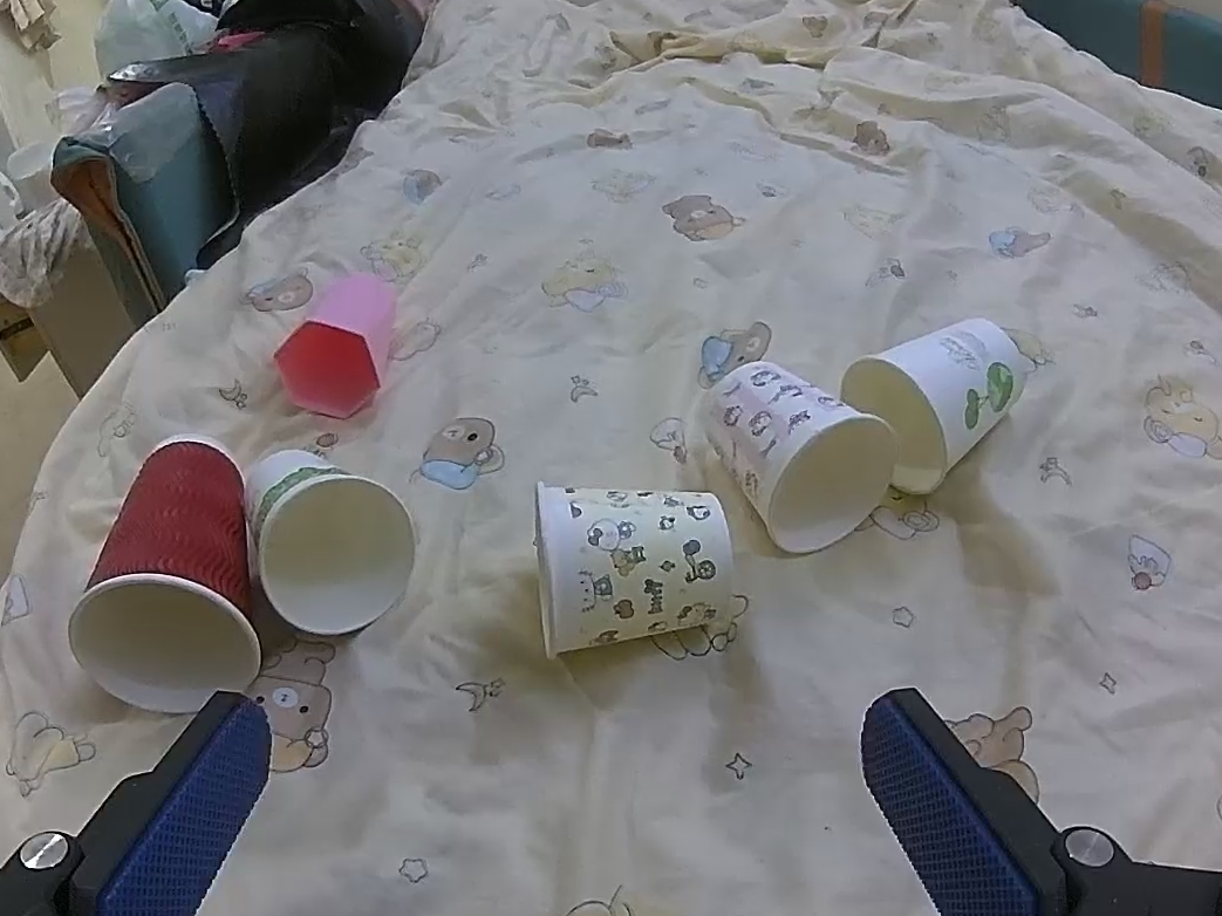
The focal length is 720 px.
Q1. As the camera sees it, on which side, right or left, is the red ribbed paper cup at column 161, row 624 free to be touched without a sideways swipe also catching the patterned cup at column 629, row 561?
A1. left

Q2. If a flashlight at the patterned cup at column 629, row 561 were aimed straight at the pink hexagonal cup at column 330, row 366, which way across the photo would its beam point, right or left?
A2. left

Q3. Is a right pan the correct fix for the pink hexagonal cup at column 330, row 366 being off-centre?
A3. no

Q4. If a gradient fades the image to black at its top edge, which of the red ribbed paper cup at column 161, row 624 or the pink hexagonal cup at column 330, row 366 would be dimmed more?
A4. the pink hexagonal cup

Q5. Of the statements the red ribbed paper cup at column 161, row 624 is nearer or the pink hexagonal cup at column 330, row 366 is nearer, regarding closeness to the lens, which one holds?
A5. the red ribbed paper cup is nearer

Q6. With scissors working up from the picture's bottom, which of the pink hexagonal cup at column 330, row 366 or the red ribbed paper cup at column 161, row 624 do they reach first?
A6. the red ribbed paper cup

